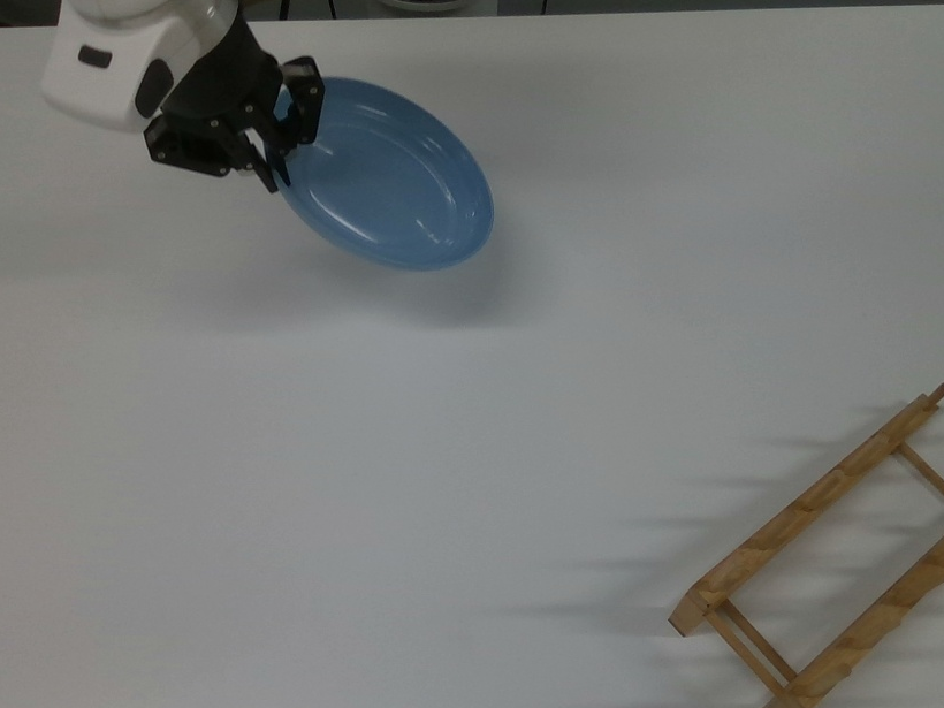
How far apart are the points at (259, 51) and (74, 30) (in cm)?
12.1
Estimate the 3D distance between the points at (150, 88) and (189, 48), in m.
0.03
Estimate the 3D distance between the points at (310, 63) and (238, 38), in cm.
8.2
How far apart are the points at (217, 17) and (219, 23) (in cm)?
0.4
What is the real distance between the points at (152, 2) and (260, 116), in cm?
14.3
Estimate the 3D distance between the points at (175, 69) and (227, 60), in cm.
4.5
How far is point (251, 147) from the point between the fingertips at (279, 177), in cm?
4.1
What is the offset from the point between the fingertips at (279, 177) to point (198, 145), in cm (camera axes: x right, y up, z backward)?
-4.2, 0.9, 6.4
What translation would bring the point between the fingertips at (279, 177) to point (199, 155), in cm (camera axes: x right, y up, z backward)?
-4.0, 0.1, 6.9
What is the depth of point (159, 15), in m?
0.57
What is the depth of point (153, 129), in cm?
70.4
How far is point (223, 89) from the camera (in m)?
0.64
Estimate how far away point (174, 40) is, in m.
0.58
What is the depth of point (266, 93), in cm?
69.3
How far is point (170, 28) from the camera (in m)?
0.57
